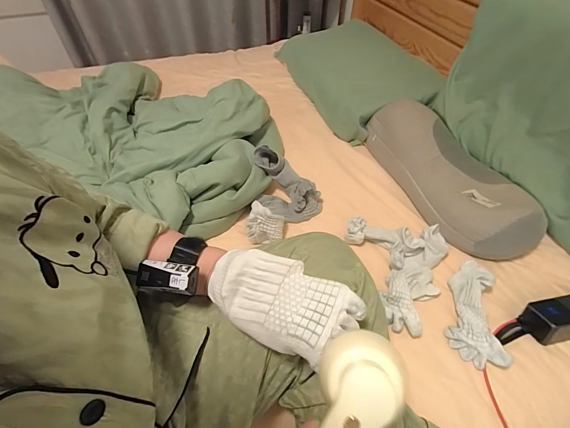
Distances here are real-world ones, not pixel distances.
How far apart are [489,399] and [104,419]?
1.722 feet

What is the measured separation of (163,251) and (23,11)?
171.6 centimetres

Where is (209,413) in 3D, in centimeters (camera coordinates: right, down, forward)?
(-8.5, 22.7, 34.0)

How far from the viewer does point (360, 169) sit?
2.640 ft

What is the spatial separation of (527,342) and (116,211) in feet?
2.241

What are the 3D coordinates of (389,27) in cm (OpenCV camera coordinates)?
(40.2, -71.7, 115.2)

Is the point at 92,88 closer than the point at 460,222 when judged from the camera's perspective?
No

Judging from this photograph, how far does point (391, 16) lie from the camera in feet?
3.690

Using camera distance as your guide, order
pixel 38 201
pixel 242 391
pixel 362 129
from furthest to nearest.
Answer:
pixel 362 129 > pixel 242 391 > pixel 38 201

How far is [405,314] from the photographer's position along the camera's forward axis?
1.671 ft

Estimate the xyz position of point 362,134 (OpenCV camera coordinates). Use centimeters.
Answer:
(22.1, -22.8, 85.5)

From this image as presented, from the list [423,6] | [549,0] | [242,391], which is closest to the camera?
[242,391]

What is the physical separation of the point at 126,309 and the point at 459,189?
0.644 metres

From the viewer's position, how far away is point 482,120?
0.724 metres

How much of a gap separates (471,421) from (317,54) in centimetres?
114.9

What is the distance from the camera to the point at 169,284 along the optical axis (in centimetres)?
34.0

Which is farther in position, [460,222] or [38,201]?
[460,222]

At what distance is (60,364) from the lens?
0.674 ft

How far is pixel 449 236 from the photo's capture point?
24.10 inches

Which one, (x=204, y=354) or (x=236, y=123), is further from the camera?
(x=236, y=123)

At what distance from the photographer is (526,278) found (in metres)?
0.586

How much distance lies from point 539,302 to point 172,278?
1.967 ft

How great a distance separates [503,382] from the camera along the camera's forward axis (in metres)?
0.471
